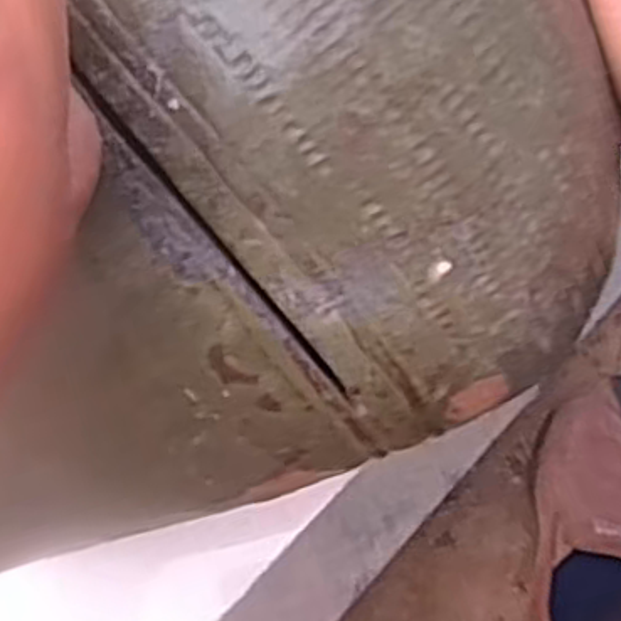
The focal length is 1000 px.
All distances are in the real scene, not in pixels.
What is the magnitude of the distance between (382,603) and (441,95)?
1.985 ft

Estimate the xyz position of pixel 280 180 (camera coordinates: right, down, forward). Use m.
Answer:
(-0.008, -0.031, 0.238)

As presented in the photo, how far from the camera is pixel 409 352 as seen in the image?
268 millimetres

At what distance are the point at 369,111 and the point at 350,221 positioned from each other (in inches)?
1.10

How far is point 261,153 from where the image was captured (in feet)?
0.771

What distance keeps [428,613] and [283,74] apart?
628 mm

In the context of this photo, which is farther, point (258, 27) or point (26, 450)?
point (26, 450)

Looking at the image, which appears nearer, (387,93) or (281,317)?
(387,93)

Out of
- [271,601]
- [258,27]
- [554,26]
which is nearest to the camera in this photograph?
[258,27]

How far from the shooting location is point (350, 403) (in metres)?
0.278

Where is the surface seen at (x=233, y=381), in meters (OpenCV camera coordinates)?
(-0.021, 0.018, 0.266)

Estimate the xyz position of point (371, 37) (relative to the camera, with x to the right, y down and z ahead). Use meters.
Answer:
(0.013, -0.062, 0.227)

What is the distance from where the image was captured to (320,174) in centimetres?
23.7

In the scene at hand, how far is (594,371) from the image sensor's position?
33.06 inches

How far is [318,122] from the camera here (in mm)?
231

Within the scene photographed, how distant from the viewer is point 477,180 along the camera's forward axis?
24.6 centimetres

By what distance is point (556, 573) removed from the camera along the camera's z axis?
2.449ft

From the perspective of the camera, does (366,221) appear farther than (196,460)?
No

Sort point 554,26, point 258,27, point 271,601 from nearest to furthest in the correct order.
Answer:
point 258,27, point 554,26, point 271,601

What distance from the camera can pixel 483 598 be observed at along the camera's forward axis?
79.3cm

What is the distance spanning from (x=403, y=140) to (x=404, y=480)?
0.545 m

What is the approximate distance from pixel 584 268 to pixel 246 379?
0.097 meters

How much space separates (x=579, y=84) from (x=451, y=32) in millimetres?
47
